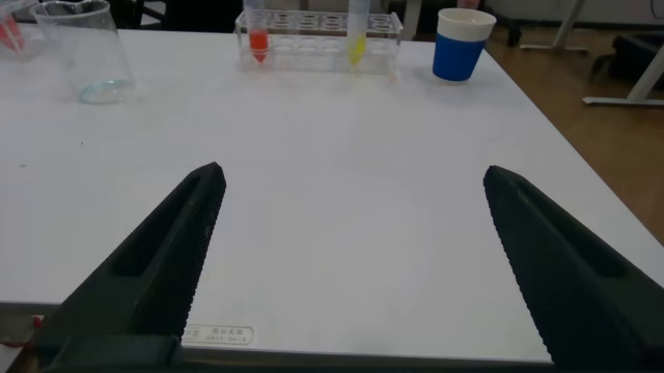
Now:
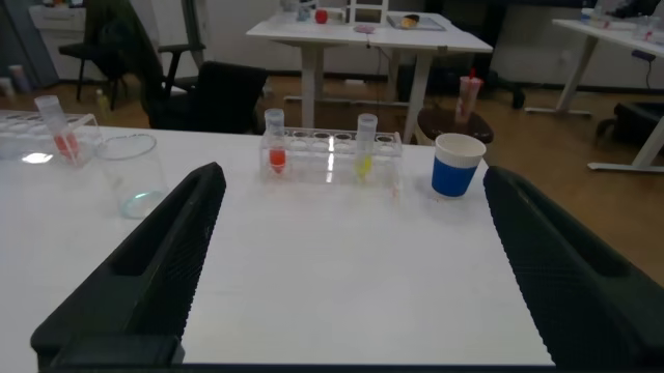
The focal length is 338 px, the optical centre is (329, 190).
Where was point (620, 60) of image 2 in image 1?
out of view
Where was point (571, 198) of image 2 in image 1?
[565, 132]
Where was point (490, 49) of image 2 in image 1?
out of view
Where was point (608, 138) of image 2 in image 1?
[604, 73]
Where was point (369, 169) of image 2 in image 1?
[364, 52]
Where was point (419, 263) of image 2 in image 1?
[423, 138]
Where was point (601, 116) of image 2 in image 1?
[598, 52]
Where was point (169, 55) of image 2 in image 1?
out of view
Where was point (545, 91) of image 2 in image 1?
[541, 29]
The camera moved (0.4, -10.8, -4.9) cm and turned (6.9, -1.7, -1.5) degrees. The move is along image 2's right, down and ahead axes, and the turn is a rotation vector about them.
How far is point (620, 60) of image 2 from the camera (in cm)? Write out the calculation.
Match in image 1: out of view, so can't triangulate
Depth ≈ 316.9 cm
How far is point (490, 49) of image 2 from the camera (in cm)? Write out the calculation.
Match in image 1: out of view, so can't triangulate
Depth ≈ 158.1 cm
